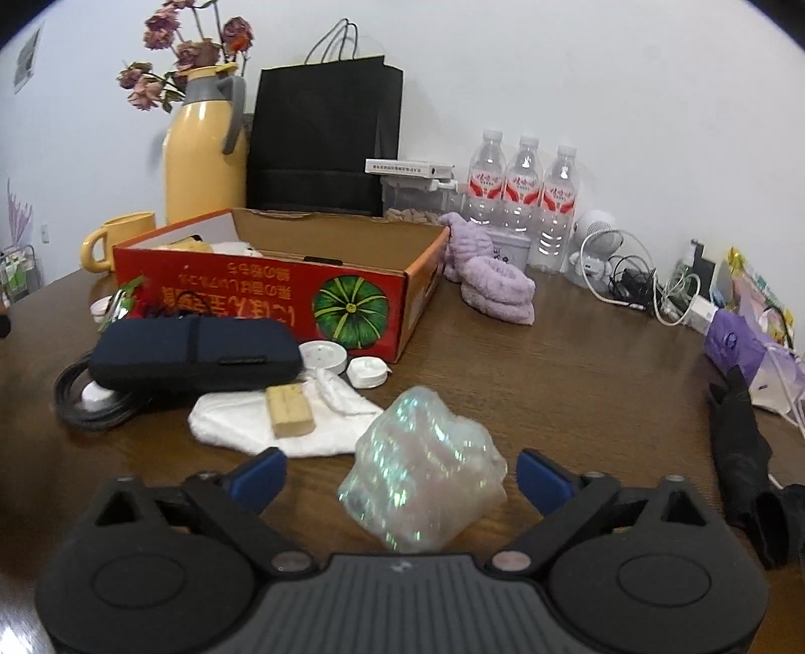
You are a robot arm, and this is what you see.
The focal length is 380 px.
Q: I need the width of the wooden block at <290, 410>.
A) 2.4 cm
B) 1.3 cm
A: A
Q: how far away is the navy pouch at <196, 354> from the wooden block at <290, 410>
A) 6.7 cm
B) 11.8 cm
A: A
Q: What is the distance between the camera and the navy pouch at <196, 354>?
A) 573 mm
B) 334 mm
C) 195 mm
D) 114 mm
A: C
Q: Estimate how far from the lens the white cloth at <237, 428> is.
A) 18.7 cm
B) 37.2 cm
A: A
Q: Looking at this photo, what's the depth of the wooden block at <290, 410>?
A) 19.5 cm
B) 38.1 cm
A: A
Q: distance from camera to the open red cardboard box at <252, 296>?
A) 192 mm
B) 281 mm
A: B
